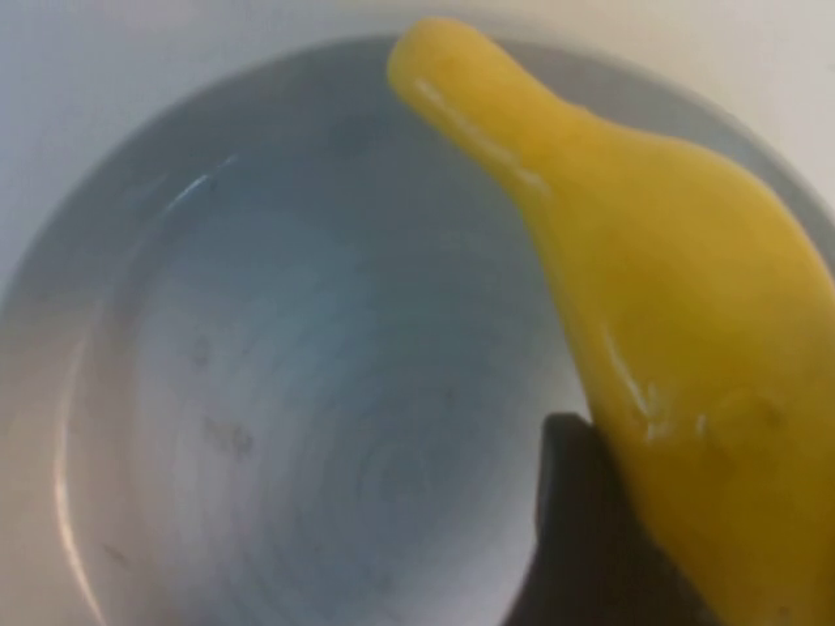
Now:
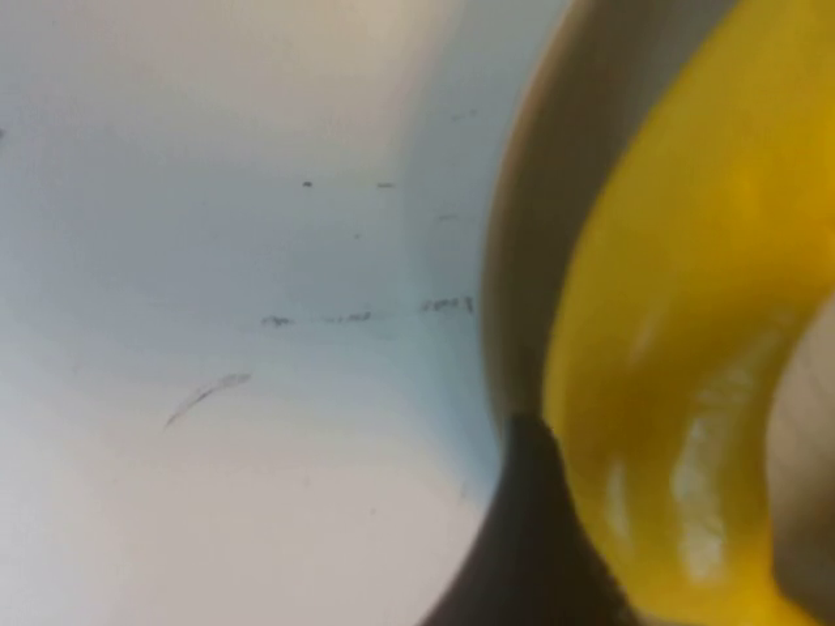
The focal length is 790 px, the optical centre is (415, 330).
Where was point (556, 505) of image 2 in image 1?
on the gripper
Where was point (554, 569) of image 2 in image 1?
on the gripper
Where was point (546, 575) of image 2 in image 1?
on the gripper
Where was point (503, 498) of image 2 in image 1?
on the gripper
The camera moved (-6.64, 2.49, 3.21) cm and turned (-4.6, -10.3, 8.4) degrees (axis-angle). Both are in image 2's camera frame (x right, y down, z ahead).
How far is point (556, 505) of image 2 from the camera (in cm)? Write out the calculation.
Match in image 1: it moves with the camera, so can't triangulate
Estimated depth ≈ 8.8 cm
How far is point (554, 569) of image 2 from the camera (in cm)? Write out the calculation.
Match in image 1: it moves with the camera, so can't triangulate
Estimated depth ≈ 7.5 cm
